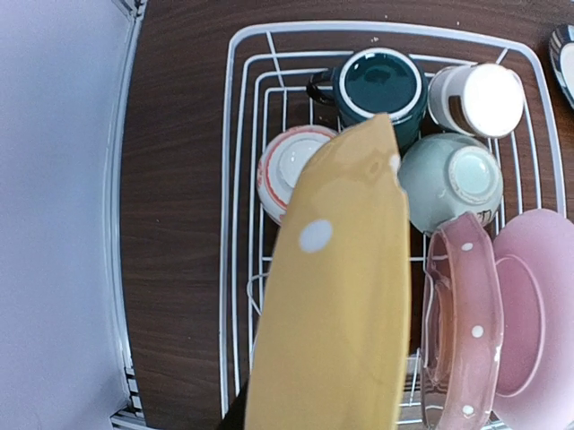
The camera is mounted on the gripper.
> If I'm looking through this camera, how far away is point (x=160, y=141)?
Looks like 14.2 inches.
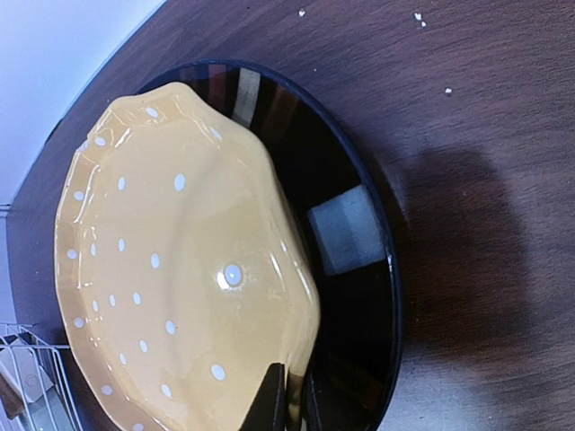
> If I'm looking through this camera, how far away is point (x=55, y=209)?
Looks like 11.3 inches.
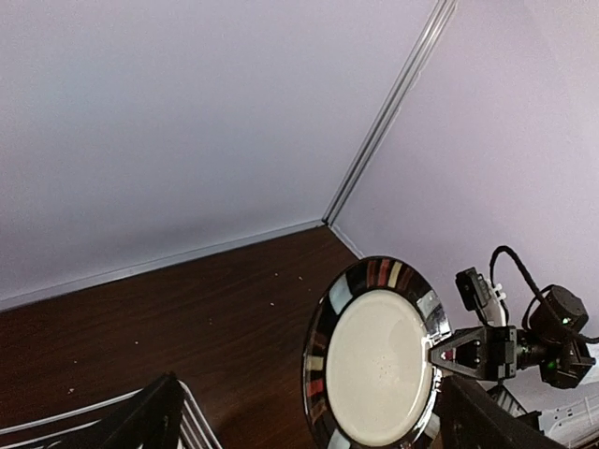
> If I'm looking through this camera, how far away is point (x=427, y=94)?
Looks like 27.3 inches.
